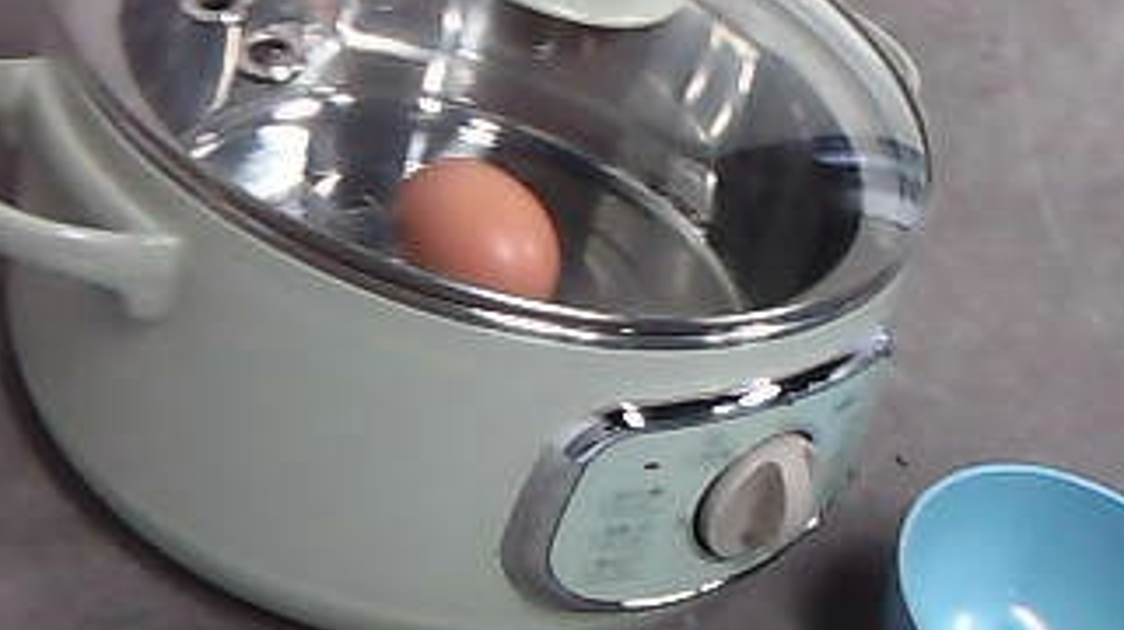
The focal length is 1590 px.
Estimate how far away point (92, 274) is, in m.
0.350
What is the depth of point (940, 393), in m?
0.615
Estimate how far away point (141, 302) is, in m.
0.360
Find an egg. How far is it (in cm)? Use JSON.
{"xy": [477, 232], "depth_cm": 45.6}
